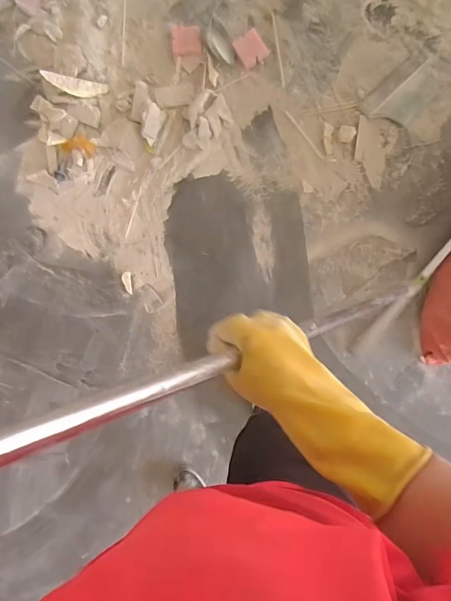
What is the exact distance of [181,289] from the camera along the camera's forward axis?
115.0 cm

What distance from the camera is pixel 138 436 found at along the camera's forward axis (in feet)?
3.911

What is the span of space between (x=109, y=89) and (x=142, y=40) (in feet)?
0.497

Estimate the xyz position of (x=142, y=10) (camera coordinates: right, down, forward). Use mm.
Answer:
(-215, -753, 1088)

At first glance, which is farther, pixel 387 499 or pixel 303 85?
pixel 303 85

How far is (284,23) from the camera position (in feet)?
3.481

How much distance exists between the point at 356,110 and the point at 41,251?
0.921 metres

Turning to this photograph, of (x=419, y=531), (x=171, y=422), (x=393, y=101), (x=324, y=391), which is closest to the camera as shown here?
(x=419, y=531)

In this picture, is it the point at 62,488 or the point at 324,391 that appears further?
the point at 62,488

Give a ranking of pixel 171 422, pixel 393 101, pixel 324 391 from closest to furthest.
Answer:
pixel 324 391 → pixel 393 101 → pixel 171 422

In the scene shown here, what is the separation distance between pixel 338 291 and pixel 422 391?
0.344 meters

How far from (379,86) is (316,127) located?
6.99 inches

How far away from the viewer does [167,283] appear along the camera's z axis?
1150mm

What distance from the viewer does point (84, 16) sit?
1.083 meters

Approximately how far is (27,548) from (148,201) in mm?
1070

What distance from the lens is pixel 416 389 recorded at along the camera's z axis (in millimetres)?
1106

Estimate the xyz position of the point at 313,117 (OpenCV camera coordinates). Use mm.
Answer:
(224, -467, 1070)

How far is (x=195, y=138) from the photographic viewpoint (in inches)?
42.72

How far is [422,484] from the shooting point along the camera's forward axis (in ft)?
1.074

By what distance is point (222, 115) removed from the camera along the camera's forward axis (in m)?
1.075

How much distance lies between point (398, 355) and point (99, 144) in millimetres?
964

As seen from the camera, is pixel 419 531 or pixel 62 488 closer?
pixel 419 531

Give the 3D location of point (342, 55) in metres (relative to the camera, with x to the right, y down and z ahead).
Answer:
(0.293, -0.613, 1.049)
